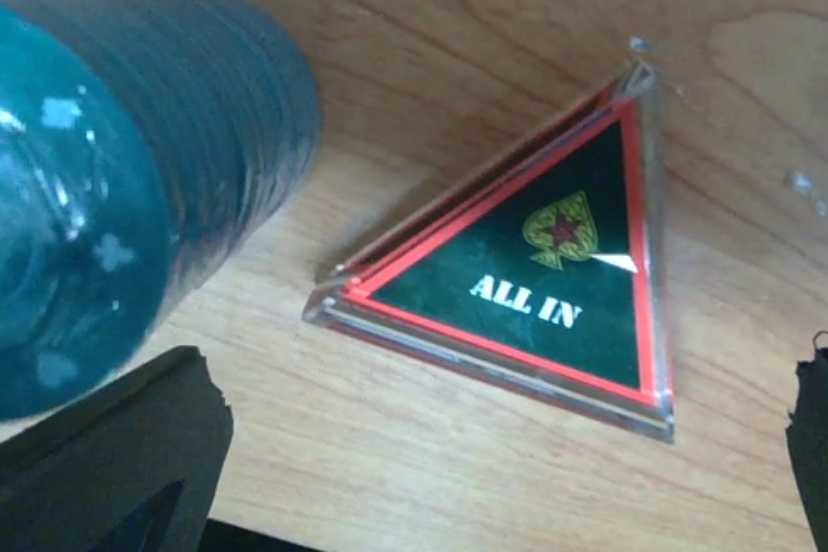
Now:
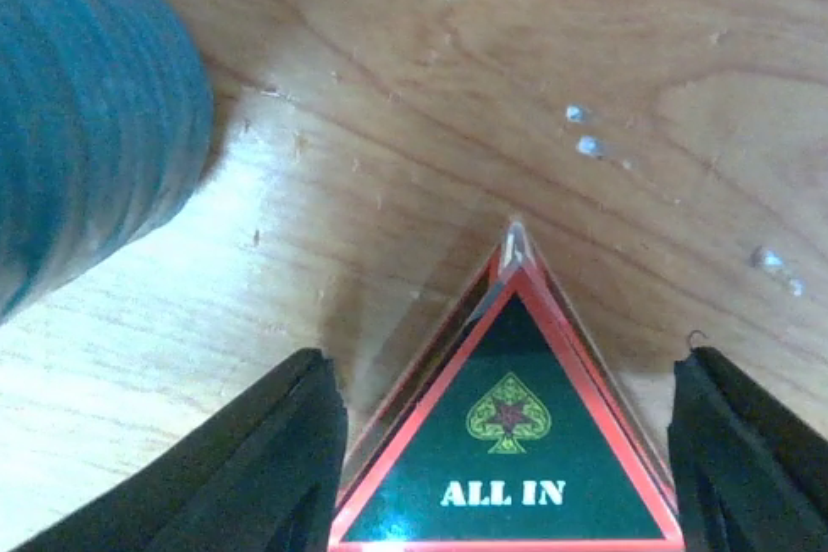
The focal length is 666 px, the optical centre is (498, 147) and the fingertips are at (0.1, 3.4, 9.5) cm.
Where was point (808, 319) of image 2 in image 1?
out of view
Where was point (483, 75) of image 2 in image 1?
[561, 7]
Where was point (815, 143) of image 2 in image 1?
out of view
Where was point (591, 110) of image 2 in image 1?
[652, 42]
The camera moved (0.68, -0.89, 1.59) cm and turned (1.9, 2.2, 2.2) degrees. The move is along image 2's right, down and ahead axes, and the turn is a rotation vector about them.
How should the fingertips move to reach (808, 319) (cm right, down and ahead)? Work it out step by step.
In image 1: out of view, so can't triangulate
Depth by eye: about 10.0 cm
Right of the camera = (x - centre x) * depth / focal length = (808 - 498) * 10.0 / 666 = 4.7 cm
Down from the camera = (y - centre y) * depth / focal length = (319 - 147) * 10.0 / 666 = 2.6 cm
Offset = (right, down, depth) - fingertips = (4.7, 2.6, 10.0) - (0.1, 3.4, 9.5) = (4.6, -0.8, 0.5) cm
Between the fingers? maybe
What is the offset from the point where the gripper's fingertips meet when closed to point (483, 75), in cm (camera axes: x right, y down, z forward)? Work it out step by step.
In image 1: (561, 7)
Lens distortion: small
Without the rotation = (561, 7) rotated by (-1.9, -2.2, -2.2) degrees = (530, 28)
Parallax in x = 530 - 483 = 47 px
Pixels from centre = 530 - 498 = 32 px
Depth = (focal length * move right - pixels from centre * move ahead) / parallax = (666 * 0.68 - 32 * 1.59) / 47 = (452.88 - 50.88) / 47 = 402 / 47 = 8.6 cm
Right of the camera = (x - centre x) * depth / focal length = (483 - 498) * 8.6 / 666 = -0.2 cm
Down from the camera = (y - centre y) * depth / focal length = (75 - 147) * 8.6 / 666 = -0.9 cm
Offset = (right, down, depth) - fingertips = (-0.2, -0.9, 8.6) - (0.1, 3.4, 9.5) = (-0.3, -4.3, -0.9) cm
Between the fingers? no
